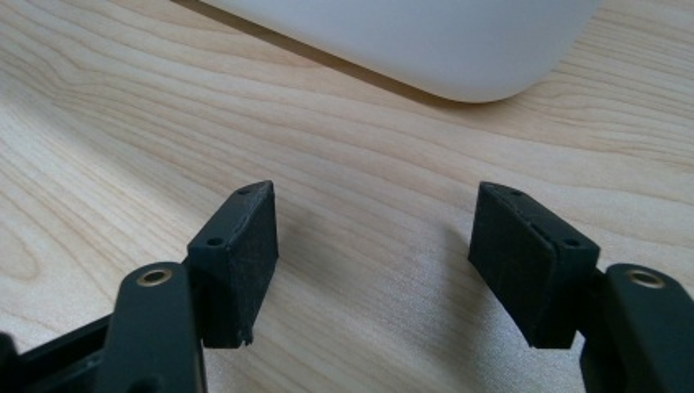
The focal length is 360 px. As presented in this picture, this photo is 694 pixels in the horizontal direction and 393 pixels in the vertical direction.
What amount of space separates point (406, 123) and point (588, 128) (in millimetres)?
67

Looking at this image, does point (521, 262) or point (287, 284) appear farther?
point (287, 284)

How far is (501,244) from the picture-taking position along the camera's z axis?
0.262 ft

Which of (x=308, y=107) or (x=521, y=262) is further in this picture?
(x=308, y=107)

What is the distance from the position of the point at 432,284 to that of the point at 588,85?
4.21 inches

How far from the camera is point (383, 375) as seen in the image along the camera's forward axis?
9.1 centimetres

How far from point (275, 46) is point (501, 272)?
0.126 meters

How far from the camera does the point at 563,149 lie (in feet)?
0.411

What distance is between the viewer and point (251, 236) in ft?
0.241

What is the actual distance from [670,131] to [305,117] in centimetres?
13.4

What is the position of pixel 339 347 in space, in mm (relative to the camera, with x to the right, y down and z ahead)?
(-2, 40, 94)

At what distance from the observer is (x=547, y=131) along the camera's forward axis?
0.129m

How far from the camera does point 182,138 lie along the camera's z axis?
0.127 meters

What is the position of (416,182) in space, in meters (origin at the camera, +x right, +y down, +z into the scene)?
(0.023, -0.005, 0.119)

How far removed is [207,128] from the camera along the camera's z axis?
0.130m

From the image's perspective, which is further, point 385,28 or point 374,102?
point 374,102

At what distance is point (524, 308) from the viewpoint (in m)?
0.067

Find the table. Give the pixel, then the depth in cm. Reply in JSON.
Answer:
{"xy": [123, 123], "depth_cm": 13.1}
